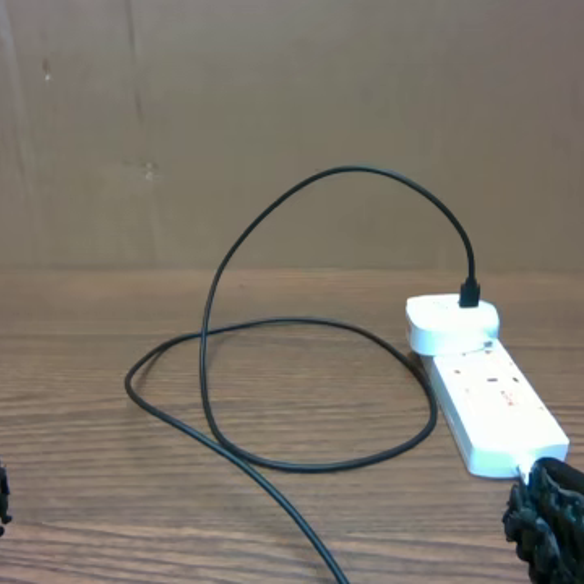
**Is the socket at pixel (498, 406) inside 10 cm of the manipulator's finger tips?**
no

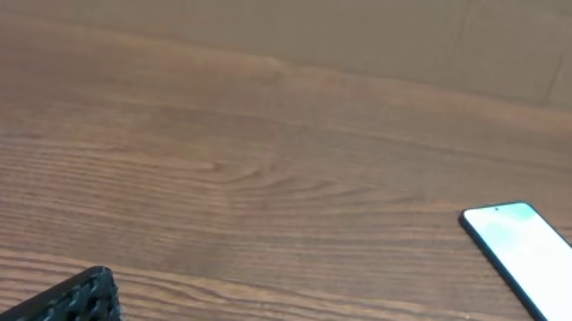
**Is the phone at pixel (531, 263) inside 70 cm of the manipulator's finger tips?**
yes

